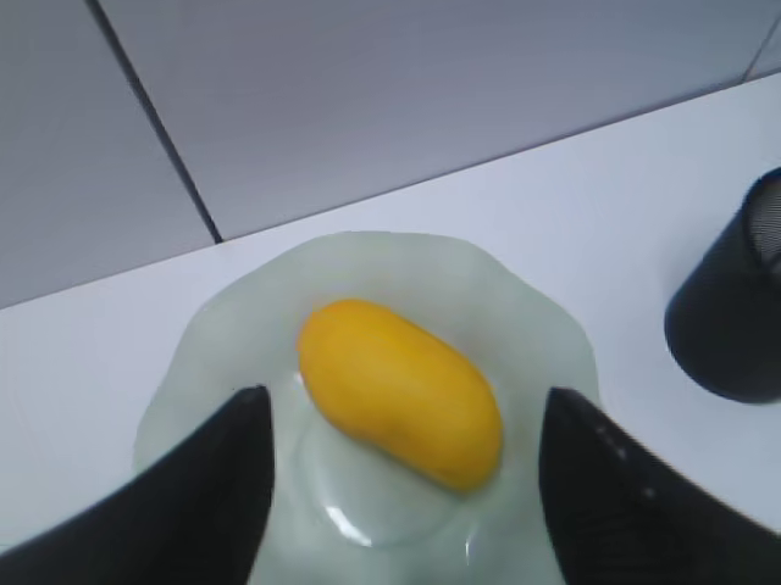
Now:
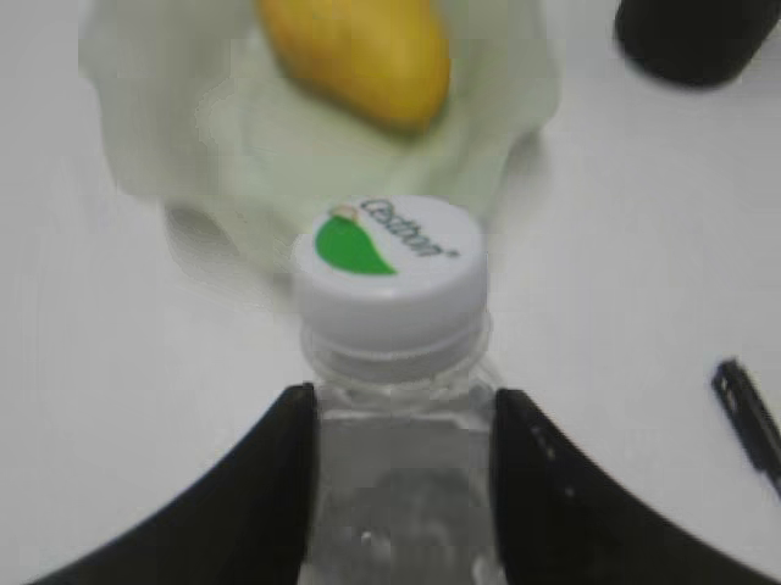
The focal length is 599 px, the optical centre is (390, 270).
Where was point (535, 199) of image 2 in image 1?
hidden
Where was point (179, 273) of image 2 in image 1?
out of view
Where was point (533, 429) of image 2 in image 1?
on the gripper
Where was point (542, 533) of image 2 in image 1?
on the gripper
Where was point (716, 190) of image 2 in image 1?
out of view
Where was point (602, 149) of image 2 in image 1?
[700, 422]
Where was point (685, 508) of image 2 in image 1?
out of view
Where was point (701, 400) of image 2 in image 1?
out of view
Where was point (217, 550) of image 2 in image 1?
on the gripper
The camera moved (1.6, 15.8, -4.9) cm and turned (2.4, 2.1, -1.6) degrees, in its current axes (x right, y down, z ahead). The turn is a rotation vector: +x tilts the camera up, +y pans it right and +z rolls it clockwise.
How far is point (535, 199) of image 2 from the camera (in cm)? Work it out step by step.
Match in image 1: hidden, so can't triangulate
Depth by eye ≈ 32.3 cm
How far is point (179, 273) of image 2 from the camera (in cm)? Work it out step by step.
Match in image 1: out of view, so can't triangulate
Depth by eye ≈ 29.8 cm
